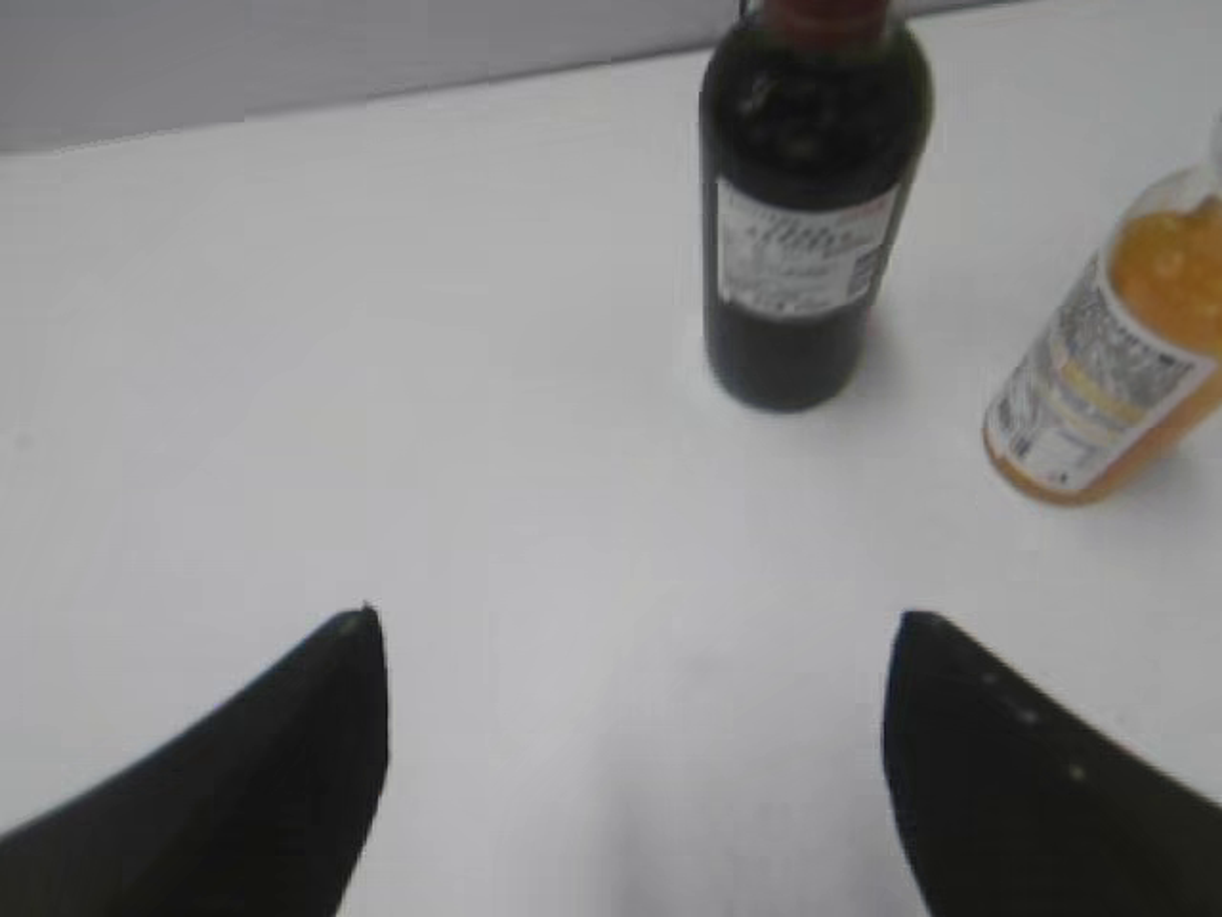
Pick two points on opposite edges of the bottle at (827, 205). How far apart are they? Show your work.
True size ≈ 4.9 cm
Opposite edges: (703, 205), (904, 205)
Size in pixels = 904 - 703 = 201 px
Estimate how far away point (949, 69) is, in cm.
38.5
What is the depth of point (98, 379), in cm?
36.3
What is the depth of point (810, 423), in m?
0.328
